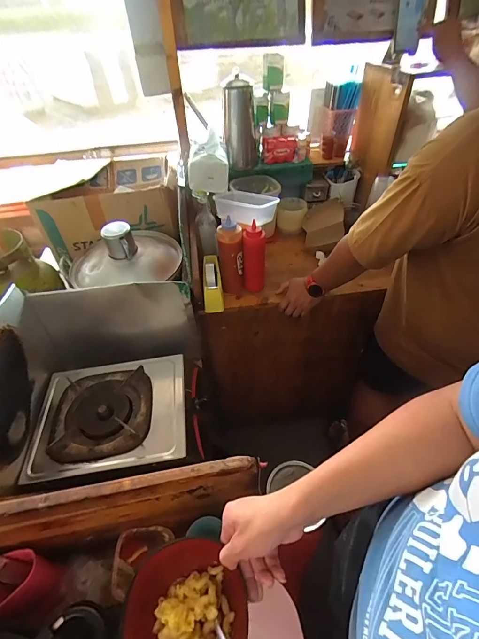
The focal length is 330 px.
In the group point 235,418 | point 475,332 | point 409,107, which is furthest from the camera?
point 235,418

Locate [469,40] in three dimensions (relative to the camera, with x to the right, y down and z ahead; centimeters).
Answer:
(59.5, -72.1, 84.4)

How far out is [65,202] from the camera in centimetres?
97.2

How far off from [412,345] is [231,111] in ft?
3.070

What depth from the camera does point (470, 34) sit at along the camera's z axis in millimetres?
831

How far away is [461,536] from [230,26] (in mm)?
1153

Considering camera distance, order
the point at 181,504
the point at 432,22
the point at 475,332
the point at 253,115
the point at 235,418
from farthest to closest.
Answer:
the point at 235,418 → the point at 253,115 → the point at 432,22 → the point at 475,332 → the point at 181,504

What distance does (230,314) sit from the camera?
98.1 centimetres

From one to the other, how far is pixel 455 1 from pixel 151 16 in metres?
0.790

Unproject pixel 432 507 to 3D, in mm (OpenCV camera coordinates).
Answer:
(192, 187, 324)

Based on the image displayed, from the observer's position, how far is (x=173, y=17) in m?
0.892

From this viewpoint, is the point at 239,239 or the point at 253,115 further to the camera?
the point at 253,115

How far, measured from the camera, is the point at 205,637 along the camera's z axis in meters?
0.399

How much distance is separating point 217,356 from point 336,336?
409 mm

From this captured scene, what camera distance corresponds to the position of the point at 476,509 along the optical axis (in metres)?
0.239

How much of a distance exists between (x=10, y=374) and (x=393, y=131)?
1.279 metres

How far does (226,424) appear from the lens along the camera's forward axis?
1364mm

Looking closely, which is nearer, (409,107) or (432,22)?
(432,22)

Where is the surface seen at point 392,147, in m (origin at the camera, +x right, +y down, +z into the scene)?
(0.528, -0.593, 1.124)

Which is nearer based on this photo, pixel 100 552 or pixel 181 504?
pixel 181 504

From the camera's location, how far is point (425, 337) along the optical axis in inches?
30.08

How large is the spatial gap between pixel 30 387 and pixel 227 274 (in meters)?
0.579

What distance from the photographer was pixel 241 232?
0.898 m
